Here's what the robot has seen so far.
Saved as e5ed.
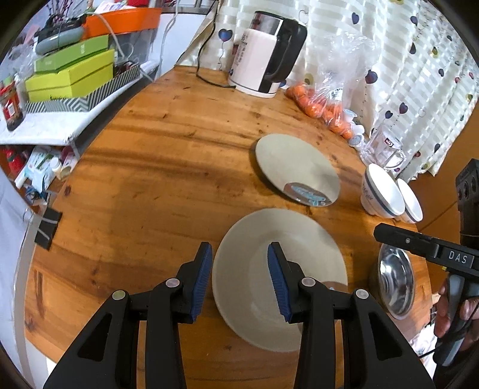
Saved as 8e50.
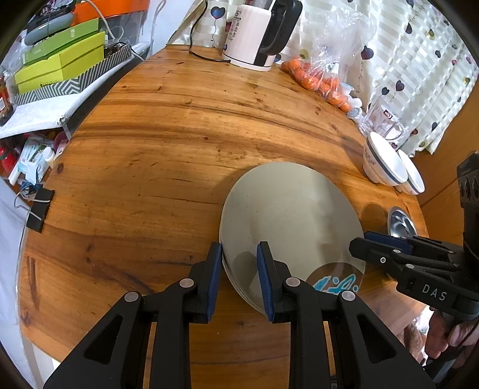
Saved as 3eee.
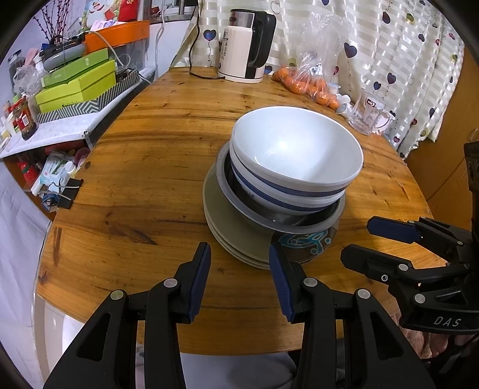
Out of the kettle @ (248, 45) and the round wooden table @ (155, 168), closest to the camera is the round wooden table.
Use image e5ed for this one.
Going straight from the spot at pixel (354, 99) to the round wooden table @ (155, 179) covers 78.9 centimetres.
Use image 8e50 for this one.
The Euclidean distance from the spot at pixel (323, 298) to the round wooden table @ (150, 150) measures 20.6 centimetres.
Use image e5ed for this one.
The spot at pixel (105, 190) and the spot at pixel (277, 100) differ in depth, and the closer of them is the spot at pixel (105, 190).
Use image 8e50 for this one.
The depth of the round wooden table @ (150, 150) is 18.4 centimetres.
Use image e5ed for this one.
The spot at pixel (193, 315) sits 6.8 centimetres from the camera.
